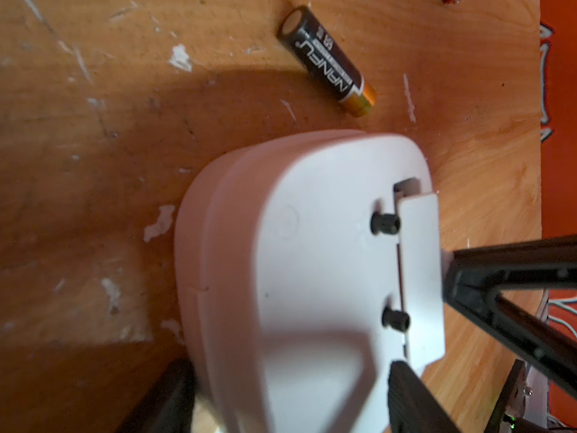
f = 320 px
The black-and-gold AA battery sits 0.112 m from the camera.
To grasp the black-and-gold AA battery, the gripper must open about 0.013 m.
Based on the photo, the length of the black-and-gold AA battery is estimated at 0.050 m.
